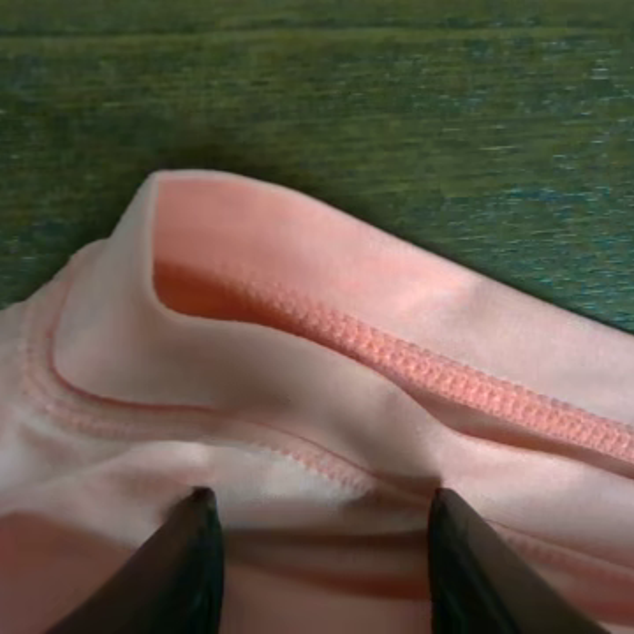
The fingertips will meet the pink fabric at pixel 259,354 after a gripper-frame move of 0.010 m to the left, 0.028 m up and 0.006 m forward.
